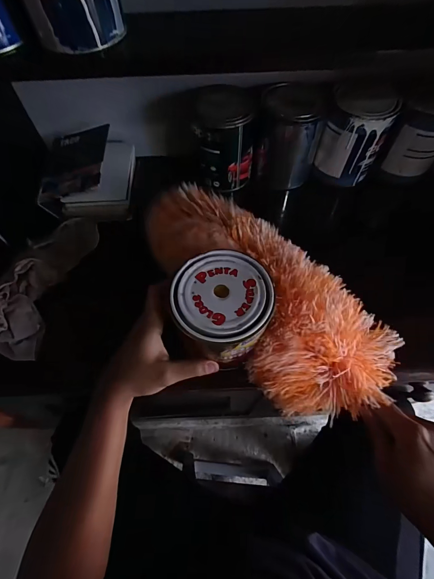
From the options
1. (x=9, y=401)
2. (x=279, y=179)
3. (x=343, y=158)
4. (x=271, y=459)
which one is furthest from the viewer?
(x=271, y=459)

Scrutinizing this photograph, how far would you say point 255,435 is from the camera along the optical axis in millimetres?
1098

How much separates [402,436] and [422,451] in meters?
0.018

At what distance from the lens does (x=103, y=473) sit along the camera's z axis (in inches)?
12.66

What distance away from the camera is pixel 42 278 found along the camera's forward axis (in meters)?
0.425

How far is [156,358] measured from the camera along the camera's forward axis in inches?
12.97

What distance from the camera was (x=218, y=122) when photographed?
1.445 feet

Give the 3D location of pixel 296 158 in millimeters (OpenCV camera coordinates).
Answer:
(139, -227, 499)

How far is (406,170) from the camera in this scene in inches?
19.89

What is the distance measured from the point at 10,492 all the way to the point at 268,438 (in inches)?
36.73

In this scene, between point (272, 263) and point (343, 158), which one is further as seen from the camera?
point (343, 158)

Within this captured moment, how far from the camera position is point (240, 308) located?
288 mm

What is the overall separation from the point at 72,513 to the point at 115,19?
56.4cm

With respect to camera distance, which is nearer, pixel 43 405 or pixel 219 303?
pixel 219 303

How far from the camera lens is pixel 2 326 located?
38.9 centimetres

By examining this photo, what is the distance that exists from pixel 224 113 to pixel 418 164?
34.4cm

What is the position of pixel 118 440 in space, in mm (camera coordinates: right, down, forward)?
(-115, 176, 335)

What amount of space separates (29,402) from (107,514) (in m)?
0.500

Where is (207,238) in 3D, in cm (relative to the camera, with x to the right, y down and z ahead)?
(-1.2, -6.3, 35.7)

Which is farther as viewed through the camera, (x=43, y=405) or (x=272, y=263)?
(x=43, y=405)

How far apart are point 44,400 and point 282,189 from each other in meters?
0.753

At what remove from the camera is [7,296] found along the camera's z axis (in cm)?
40.5

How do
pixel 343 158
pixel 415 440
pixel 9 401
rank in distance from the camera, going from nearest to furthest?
1. pixel 415 440
2. pixel 343 158
3. pixel 9 401
